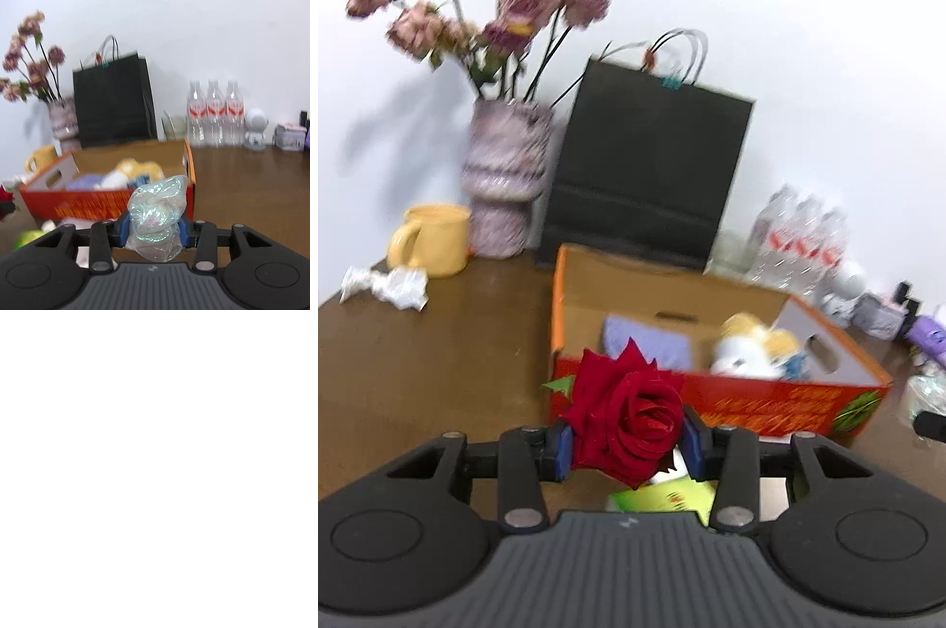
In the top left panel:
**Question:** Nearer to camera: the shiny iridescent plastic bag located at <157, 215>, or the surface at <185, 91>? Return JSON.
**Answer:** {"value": "shiny iridescent plastic bag located at <157, 215>"}

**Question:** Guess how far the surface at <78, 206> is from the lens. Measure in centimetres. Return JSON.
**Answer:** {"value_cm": 25.7}

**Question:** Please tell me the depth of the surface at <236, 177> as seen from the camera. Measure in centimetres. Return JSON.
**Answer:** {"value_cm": 36.9}

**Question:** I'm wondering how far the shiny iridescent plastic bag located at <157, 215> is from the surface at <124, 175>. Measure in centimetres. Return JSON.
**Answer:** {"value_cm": 21.9}

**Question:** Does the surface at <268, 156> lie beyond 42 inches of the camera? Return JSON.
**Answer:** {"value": false}

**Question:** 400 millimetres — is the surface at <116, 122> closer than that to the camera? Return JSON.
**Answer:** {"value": false}

